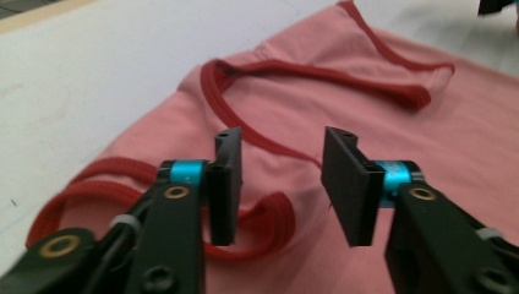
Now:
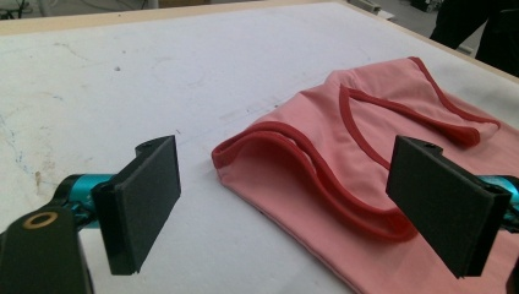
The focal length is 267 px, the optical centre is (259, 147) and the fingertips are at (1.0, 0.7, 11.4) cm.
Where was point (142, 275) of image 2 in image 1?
out of view
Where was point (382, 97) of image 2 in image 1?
[306, 62]
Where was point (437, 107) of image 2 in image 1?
[377, 61]
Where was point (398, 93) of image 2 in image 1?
[325, 54]
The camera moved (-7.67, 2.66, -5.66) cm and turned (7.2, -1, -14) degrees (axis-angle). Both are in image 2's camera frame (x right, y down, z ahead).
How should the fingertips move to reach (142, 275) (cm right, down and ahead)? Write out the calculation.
Match in image 1: out of view, so can't triangulate
Depth ≈ 12.7 cm
Right of the camera = (x - centre x) * depth / focal length = (142 - 259) * 12.7 / 267 = -5.6 cm
Down from the camera = (y - centre y) * depth / focal length = (275 - 147) * 12.7 / 267 = 6.1 cm
From the fingertips = (right, down, depth) - fingertips = (-5.6, 6.1, 12.7) - (1.0, 0.7, 11.4) = (-6.6, 5.4, 1.3) cm
Between the fingers? no
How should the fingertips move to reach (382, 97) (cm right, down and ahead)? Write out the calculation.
Match in image 1: (306, 62)
Lens distortion: small
With the camera's turn undone = (306, 62) rotated by (-7.2, 1, 14) degrees = (324, 111)
Parallax in x = 324 - 382 = -58 px
Pixels from centre = 324 - 259 = 65 px
Depth = (focal length * move right - pixels from centre * move ahead) / parallax = (267 * (-7.67) - 65 * (-5.66)) / (-58) = (-2047.89 - (-367.9)) / (-58) = -1679.99 / (-58) = 29.0 cm
Right of the camera = (x - centre x) * depth / focal length = (382 - 259) * 29.0 / 267 = 13.4 cm
Down from the camera = (y - centre y) * depth / focal length = (97 - 147) * 29.0 / 267 = -5.4 cm
From the fingertips = (right, down, depth) - fingertips = (13.4, -5.4, 29.0) - (1.0, 0.7, 11.4) = (12.4, -6.1, 17.6) cm
Between the fingers? no
